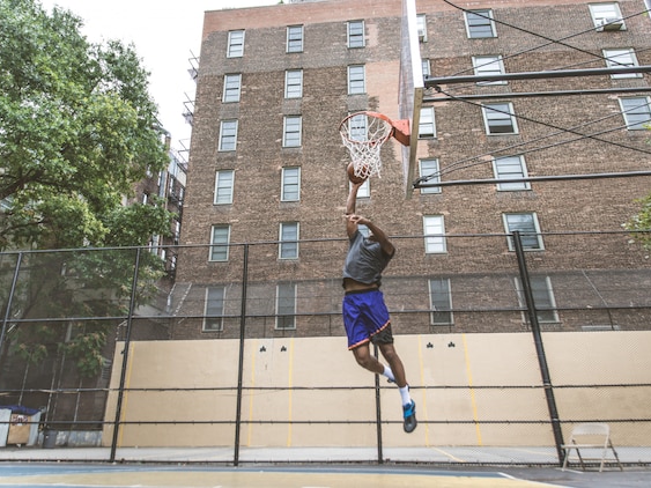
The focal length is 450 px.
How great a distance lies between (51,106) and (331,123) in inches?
399

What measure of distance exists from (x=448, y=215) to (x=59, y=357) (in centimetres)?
1232

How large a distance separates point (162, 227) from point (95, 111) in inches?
161

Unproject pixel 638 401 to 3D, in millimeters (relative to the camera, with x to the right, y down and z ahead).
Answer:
(6645, 3346, 9435)

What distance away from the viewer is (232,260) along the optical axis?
1315cm

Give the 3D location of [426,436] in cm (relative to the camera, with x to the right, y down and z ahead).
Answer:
(237, 452, 1055)

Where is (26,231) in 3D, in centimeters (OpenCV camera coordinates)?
(-823, -33, 1257)

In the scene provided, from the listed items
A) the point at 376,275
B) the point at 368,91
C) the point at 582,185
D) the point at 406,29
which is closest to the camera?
the point at 376,275

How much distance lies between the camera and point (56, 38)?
1194 cm

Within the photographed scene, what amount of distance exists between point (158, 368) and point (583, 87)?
17427 mm

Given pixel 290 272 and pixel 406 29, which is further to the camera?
pixel 290 272

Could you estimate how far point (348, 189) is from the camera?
1702 cm

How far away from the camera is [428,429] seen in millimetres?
10611

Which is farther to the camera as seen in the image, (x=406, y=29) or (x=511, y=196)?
(x=511, y=196)

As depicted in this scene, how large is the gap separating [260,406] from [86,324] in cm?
470

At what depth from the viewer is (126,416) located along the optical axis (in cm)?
1067

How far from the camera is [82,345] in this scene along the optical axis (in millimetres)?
10644

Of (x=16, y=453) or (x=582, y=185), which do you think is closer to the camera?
(x=16, y=453)

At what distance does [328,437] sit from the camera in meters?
10.7

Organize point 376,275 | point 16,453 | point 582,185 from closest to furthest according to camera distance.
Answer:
point 376,275 → point 16,453 → point 582,185

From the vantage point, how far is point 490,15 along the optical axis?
18.7 m

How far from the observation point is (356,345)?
4187 mm

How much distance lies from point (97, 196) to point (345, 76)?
11.1 meters
